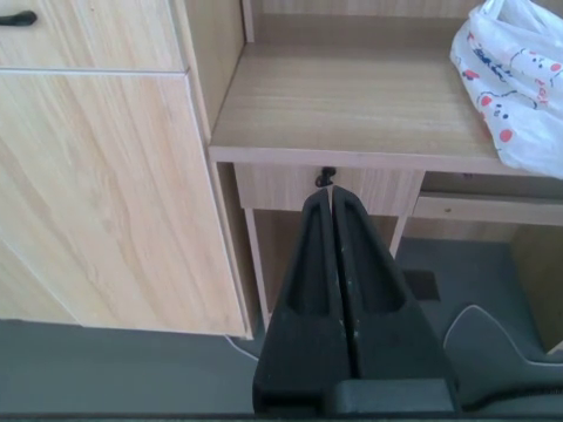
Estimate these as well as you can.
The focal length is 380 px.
1. Estimate the real-world distance between pixel (x=112, y=189) and pixel (x=536, y=121). Answer in mm. A rough figure will do.
approximately 661 mm
2. I'm trying to tell which is farther from the camera, pixel (x=221, y=340) or pixel (x=326, y=117).
pixel (x=221, y=340)
3. How much farther away does pixel (x=280, y=197) sit than pixel (x=536, y=121) (mm)? A rough figure will do.
approximately 145 mm
4. Could you estimate how far pixel (x=440, y=147) is from the camera (mm)? A rough figure will do.
approximately 575 mm
5. What is the distance between pixel (x=221, y=340) and pixel (x=280, y=197), measured point to point (mm)? A rough figure will do.
approximately 606 mm
6. Find the distance between pixel (x=112, y=189) and the camera. Answer in mm. A rough figure will do.
approximately 656 mm
